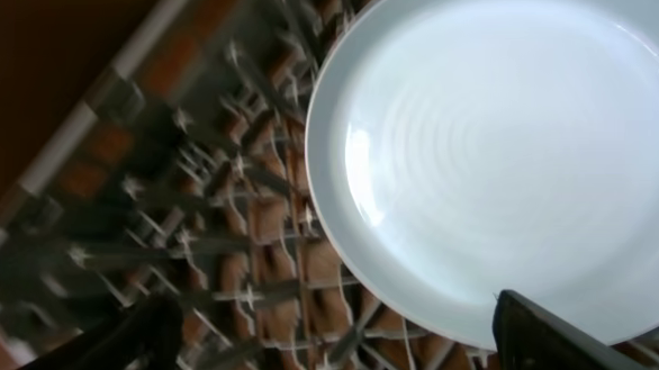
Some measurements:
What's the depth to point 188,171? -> Around 31.3 centimetres.
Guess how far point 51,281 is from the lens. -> Around 27.2 centimetres.
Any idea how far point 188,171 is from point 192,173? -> Around 0.5 centimetres.
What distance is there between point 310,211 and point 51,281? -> Around 19.8 centimetres.
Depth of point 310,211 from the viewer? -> Around 28.3 centimetres.
